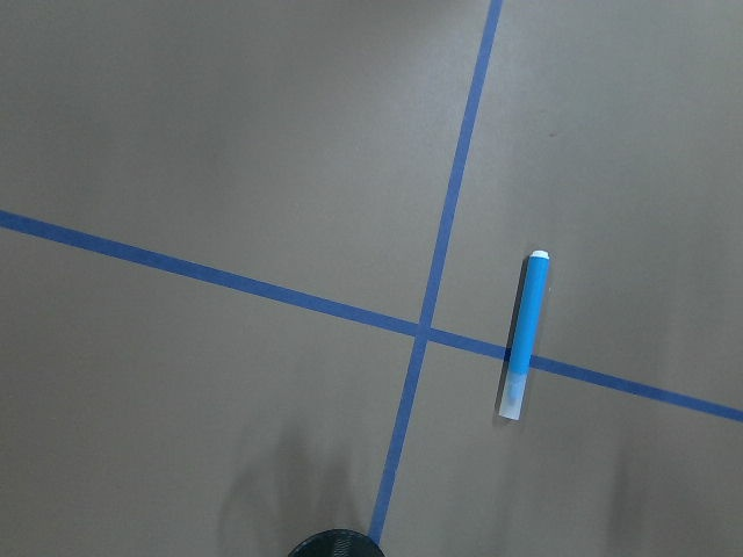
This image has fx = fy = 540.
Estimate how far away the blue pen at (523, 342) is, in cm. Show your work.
Physical size ≈ 13.2 cm
Endpoints: (508, 418), (541, 251)
Size in the image = sqrt((541 - 508)^2 + (418 - 251)^2) = 170 px
Distance = focal length * physical size / size in the image = 540 * 13.2 / 170 = 41.9 cm
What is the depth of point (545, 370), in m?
0.43
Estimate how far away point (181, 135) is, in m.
0.37
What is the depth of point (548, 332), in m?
0.43
